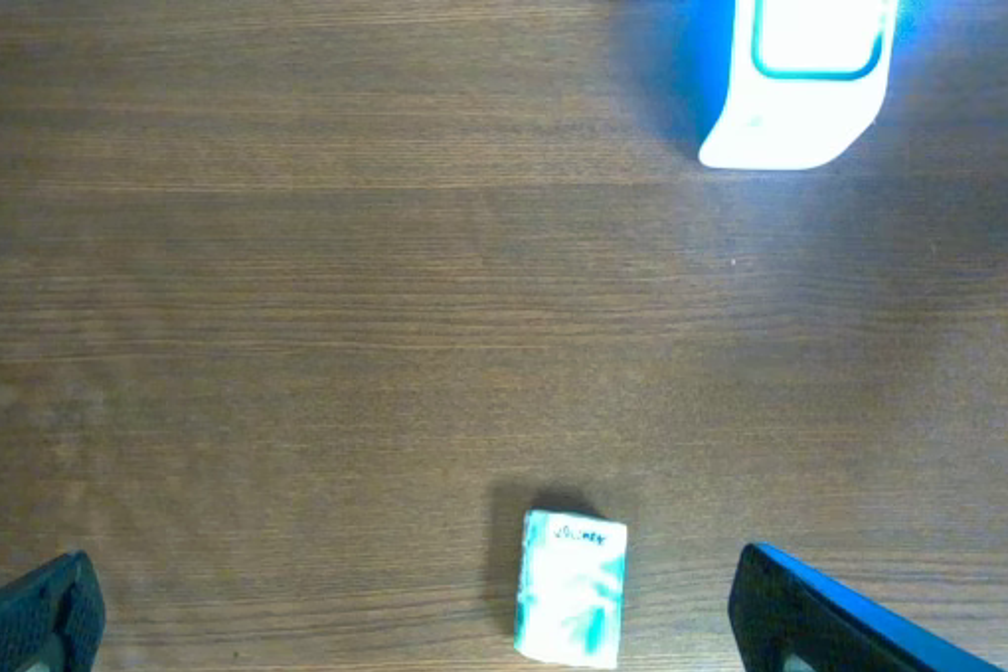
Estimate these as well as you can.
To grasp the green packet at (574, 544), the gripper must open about 2 in.
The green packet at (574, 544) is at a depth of 14 in.
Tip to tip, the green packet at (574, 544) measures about 3 in.
